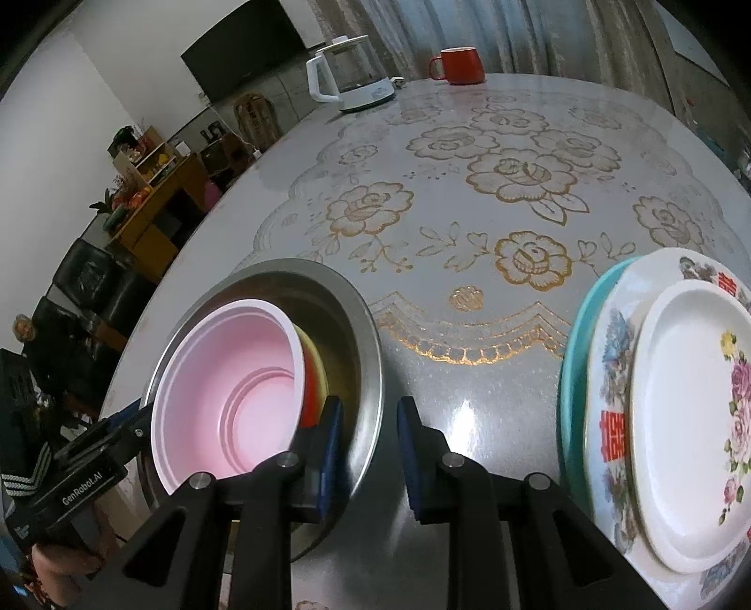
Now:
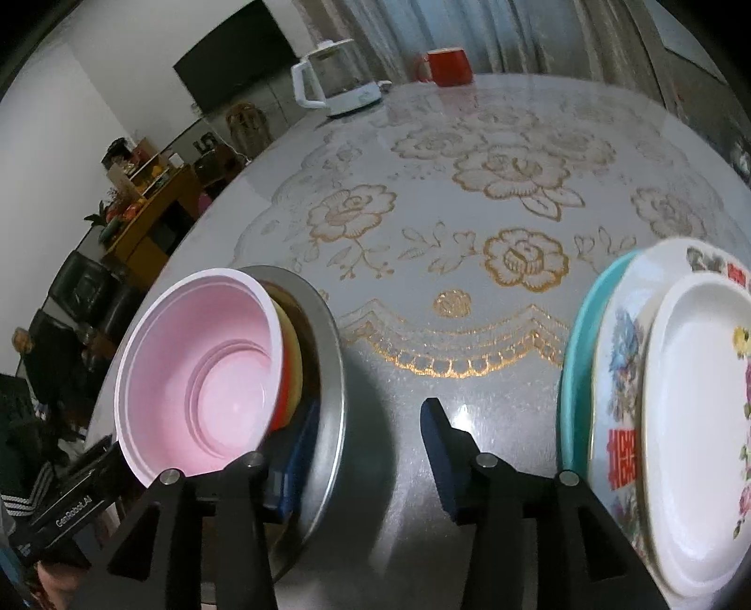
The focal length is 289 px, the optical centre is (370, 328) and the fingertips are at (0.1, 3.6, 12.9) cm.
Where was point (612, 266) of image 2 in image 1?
[610, 271]
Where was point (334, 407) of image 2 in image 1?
[373, 387]
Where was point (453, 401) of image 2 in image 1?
[466, 385]
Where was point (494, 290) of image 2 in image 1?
[504, 288]
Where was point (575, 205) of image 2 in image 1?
[580, 211]
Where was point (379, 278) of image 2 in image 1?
[398, 272]
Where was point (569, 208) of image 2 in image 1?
[574, 213]
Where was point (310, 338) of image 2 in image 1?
[344, 323]
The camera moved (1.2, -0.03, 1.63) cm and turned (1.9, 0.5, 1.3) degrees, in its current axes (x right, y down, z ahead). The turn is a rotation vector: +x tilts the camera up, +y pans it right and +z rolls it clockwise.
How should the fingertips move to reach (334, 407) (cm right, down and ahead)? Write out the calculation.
In image 1: (373, 387)
Lens distortion: small
Corrected for the turn = (373, 387) rotated by (-1.9, -0.5, -1.3) degrees = (372, 397)
Shift in x = 372 - 334 = 38 px
Pixels from centre = 372 - 370 = 2 px
Depth = (focal length · move right - pixels from centre · move ahead) / shift = (289 · 1.2 - 2 · 1.63) / 38 = (346.8 - 3.26) / 38 = 343.54 / 38 = 9.0 cm
Right of the camera = (x - centre x) · depth / focal length = (334 - 370) · 9.0 / 289 = -1.1 cm
Down from the camera = (y - centre y) · depth / focal length = (407 - 328) · 9.0 / 289 = 2.5 cm
Offset = (right, down, depth) - fingertips = (-1.1, 2.5, 9.0) - (0.1, 3.6, 12.9) = (-1.2, -1.1, -3.9) cm
Between the fingers? no
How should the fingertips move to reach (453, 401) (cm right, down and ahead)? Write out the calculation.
In image 1: (466, 385)
Lens distortion: too large to triangulate
Depth by eye ≈ 12.9 cm
Right of the camera ≈ 3.9 cm
Down from the camera ≈ 3.5 cm
Offset = (right, down, depth) - fingertips = (3.9, 3.5, 12.9) - (0.1, 3.6, 12.9) = (3.8, -0.1, 0.0) cm
Between the fingers? maybe
